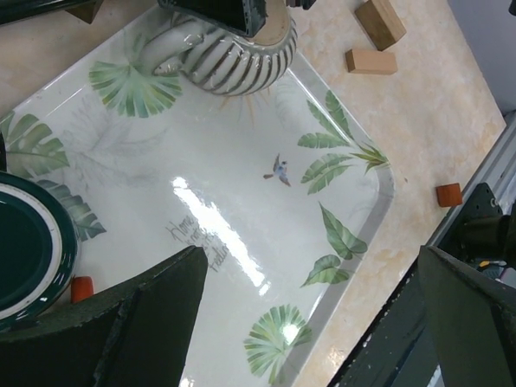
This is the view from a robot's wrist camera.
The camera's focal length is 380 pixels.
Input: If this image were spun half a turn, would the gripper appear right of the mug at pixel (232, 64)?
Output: no
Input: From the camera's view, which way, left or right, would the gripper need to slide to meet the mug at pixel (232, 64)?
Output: left
